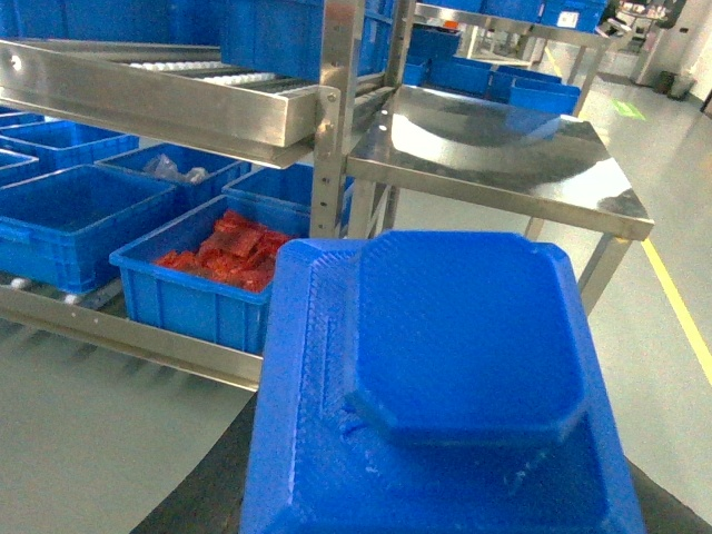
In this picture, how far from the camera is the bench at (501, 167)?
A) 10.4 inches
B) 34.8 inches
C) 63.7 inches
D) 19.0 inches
B
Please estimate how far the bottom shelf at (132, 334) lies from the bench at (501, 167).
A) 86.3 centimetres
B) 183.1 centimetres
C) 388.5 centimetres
A
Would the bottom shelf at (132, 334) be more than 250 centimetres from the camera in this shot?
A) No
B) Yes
A
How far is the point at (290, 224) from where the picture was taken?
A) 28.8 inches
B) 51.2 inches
B
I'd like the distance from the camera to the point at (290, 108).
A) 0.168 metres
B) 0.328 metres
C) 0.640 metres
C
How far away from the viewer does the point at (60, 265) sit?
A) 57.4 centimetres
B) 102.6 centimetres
B
